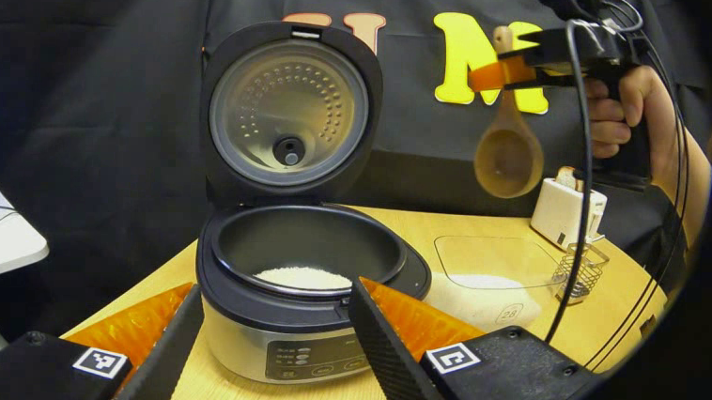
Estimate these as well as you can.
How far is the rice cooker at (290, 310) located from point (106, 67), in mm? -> 824 millimeters or so.
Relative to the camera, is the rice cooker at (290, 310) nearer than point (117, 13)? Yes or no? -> Yes
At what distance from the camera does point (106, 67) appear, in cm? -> Maybe 49.8 centimeters.
